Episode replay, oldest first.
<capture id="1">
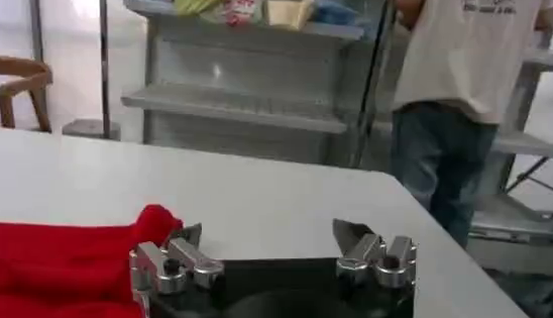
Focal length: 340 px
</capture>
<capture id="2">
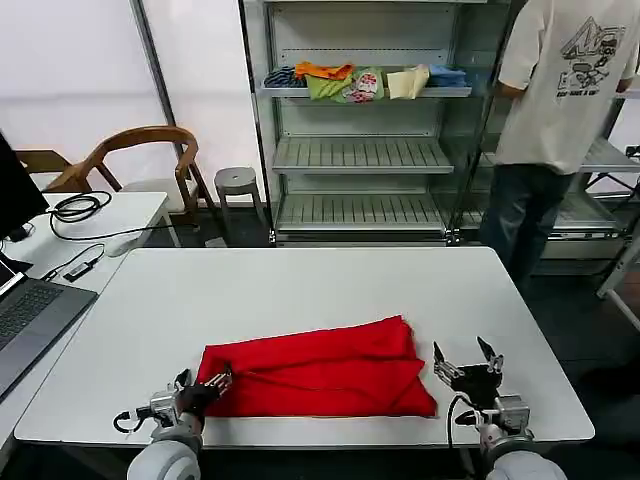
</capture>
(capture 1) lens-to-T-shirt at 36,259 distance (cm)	29.8
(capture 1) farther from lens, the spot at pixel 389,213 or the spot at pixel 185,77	spot at pixel 185,77
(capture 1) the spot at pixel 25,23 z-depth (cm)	174.4
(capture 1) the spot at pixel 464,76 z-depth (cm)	84.7
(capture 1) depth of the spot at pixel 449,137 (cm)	90.7
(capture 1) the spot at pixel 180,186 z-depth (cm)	49.3
